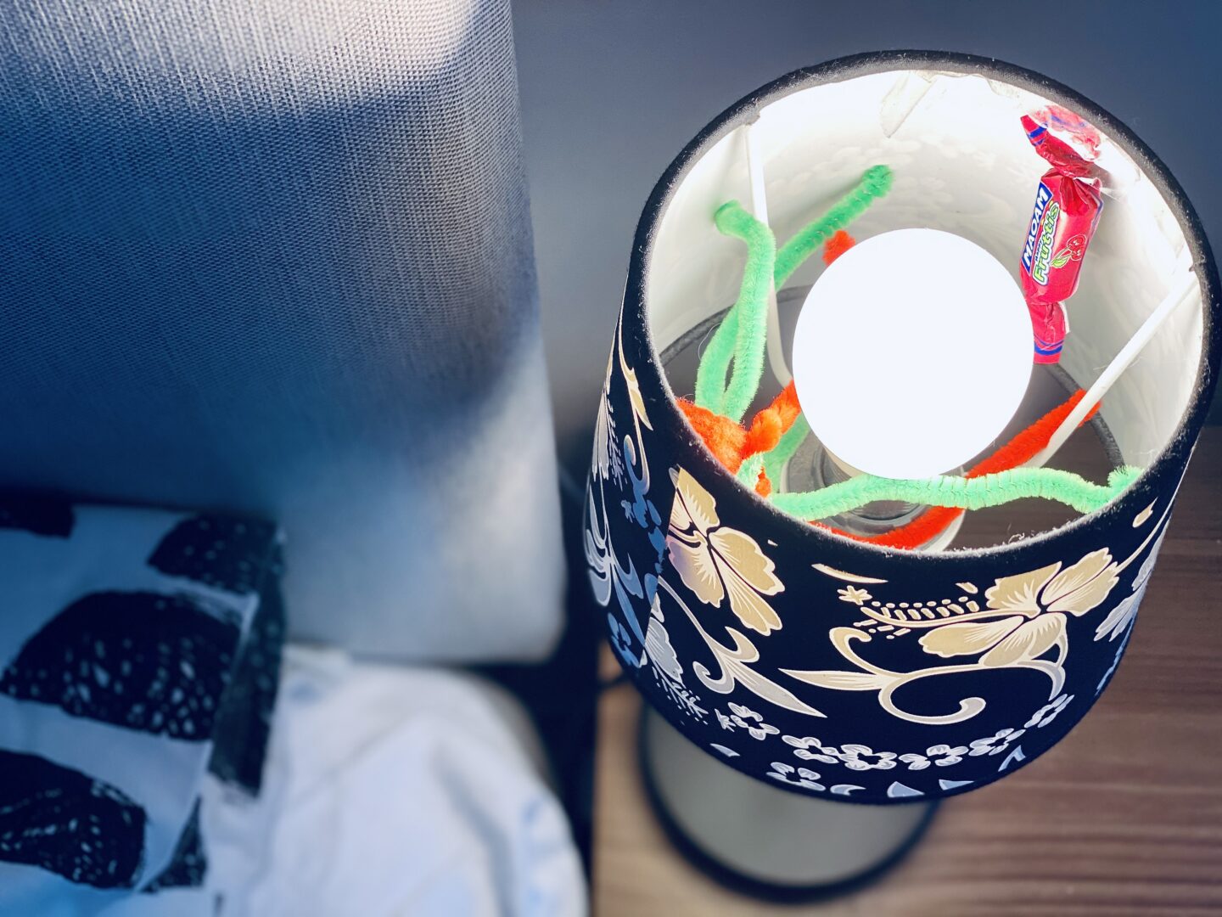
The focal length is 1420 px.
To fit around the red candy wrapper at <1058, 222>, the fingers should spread 0.6 inches.
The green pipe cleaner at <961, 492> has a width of 0.3 inches.
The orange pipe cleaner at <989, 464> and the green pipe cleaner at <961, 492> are 1.6 inches apart.
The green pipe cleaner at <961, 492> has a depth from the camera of 12.8 inches.
